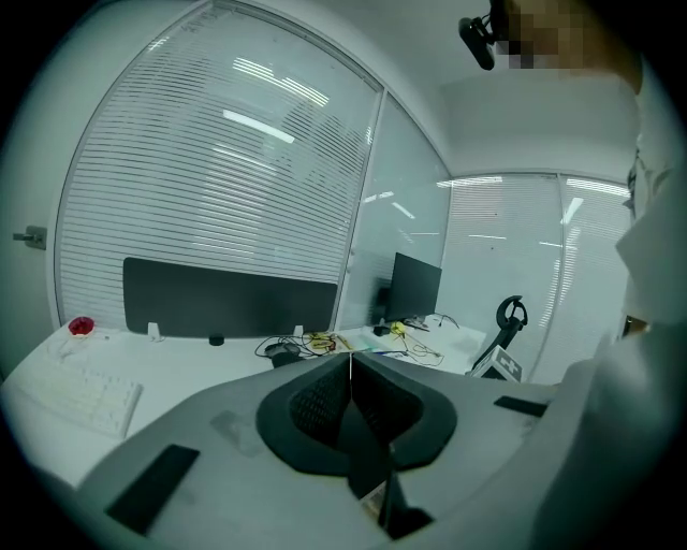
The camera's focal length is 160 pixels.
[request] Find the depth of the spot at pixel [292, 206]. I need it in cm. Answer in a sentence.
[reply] From the lens, the spot at pixel [292, 206] is about 59 cm away.
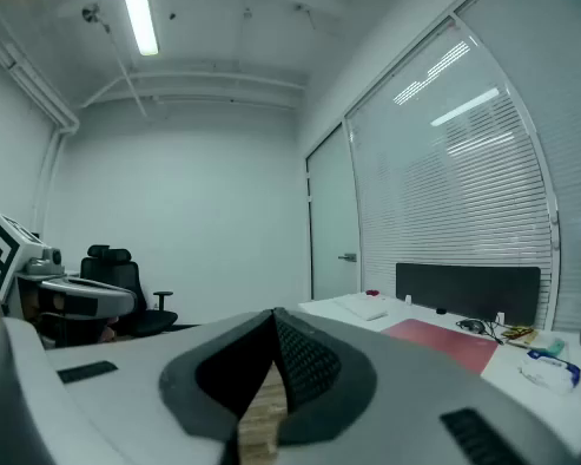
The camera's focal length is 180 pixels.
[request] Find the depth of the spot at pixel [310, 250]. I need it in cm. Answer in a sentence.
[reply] From the lens, the spot at pixel [310, 250] is about 230 cm away.
